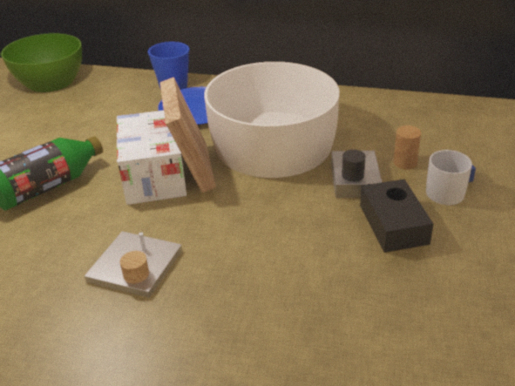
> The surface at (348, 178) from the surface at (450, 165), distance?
0.162 m.
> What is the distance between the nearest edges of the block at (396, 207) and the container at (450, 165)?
0.039 m.
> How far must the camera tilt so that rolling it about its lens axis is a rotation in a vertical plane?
38°.
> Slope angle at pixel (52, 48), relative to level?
73°.
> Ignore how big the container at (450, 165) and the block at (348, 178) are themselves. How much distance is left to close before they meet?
0.069 m.
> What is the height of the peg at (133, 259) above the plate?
0.025 m.
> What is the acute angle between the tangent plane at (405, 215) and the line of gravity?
90°.
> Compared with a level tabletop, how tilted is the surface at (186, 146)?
90°.
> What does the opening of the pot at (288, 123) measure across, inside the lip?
0.210 m.
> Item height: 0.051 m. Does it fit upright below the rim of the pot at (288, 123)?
Yes.
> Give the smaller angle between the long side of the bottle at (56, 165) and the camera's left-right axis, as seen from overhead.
42°.
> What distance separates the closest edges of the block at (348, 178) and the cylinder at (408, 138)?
0.033 m.
